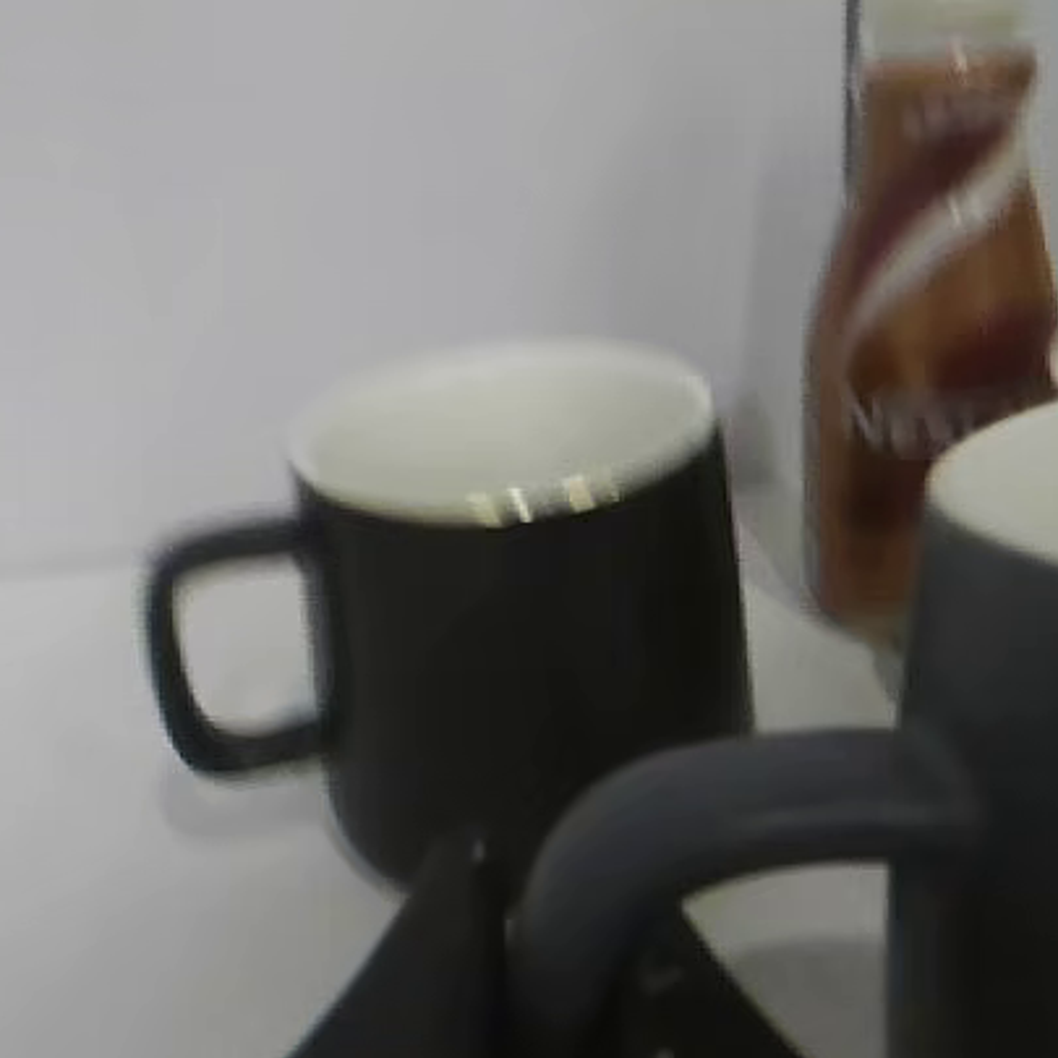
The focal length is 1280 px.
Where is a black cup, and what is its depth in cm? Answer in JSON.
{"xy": [510, 536], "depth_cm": 20.8}
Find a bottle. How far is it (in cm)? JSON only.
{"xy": [933, 333], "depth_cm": 28.0}
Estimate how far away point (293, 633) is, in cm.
34.9
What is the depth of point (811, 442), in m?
0.31
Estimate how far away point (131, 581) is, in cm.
38.8
